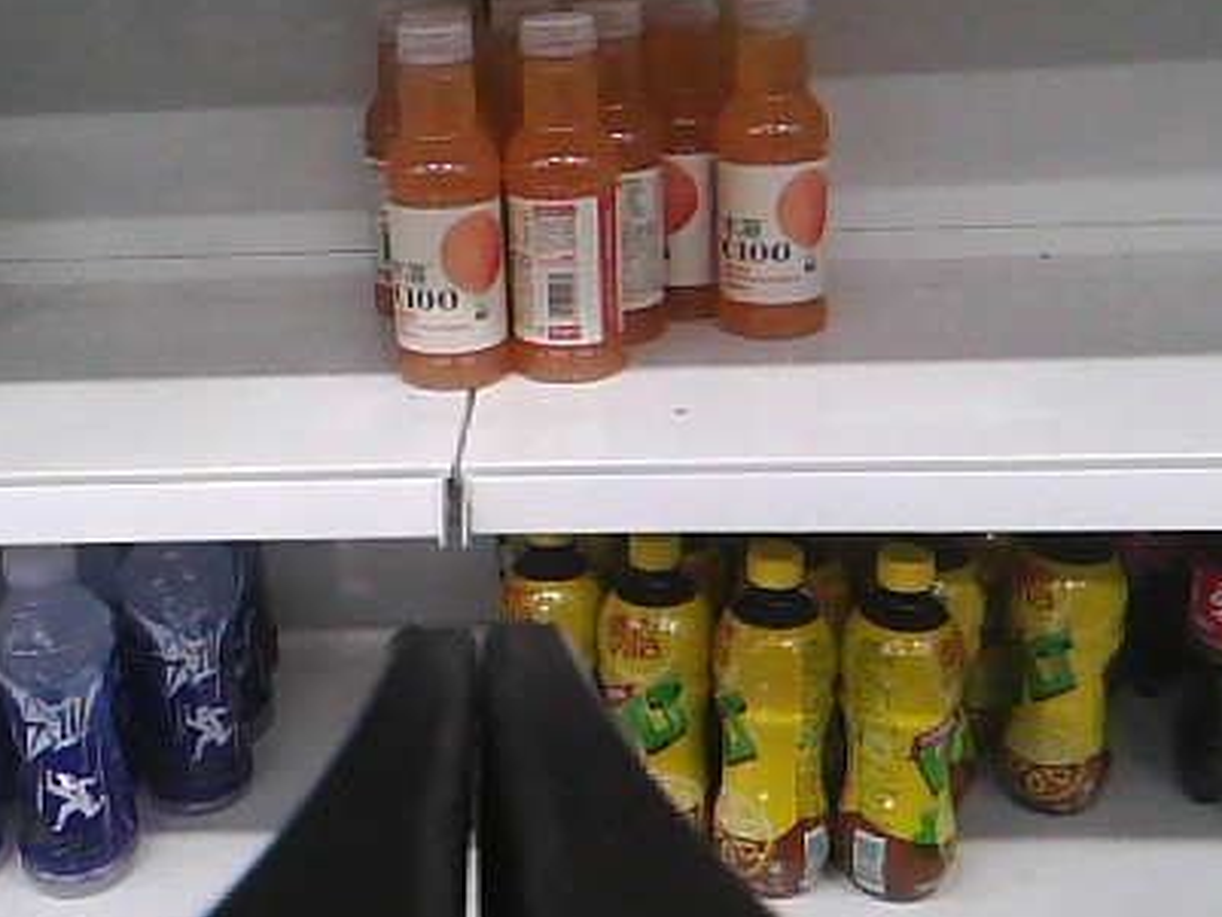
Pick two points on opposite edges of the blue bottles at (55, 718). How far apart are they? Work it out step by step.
Real size ≈ 6.1 cm
Edge pixels: (8, 724), (117, 711)
Size in the image = √((117 − 8)² + (724 − 711)²) = 110 px
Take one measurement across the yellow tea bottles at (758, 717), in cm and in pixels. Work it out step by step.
Real size ≈ 6.3 cm
Edge pixels: (716, 717), (832, 719)
Size in the image = √((832 − 716)² + (719 − 717)²) = 116 px
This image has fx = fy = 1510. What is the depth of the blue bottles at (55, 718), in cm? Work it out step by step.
Depth = focal length × real size ÷ size in the image = 1510 × 6.1 ÷ 110 = 83.7 cm
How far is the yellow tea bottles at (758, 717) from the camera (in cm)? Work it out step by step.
Depth = focal length × real size ÷ size in the image = 1510 × 6.3 ÷ 116 = 82.0 cm
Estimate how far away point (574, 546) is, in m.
0.88
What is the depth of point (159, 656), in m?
0.94
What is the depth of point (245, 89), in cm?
102.9
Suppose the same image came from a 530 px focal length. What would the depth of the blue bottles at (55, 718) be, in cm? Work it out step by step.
Depth = focal length × real size ÷ size in the image = 530 × 6.1 ÷ 110 = 29.4 cm
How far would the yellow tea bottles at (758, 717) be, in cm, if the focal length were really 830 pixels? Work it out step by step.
Depth = focal length × real size ÷ size in the image = 830 × 6.3 ÷ 116 = 45.1 cm
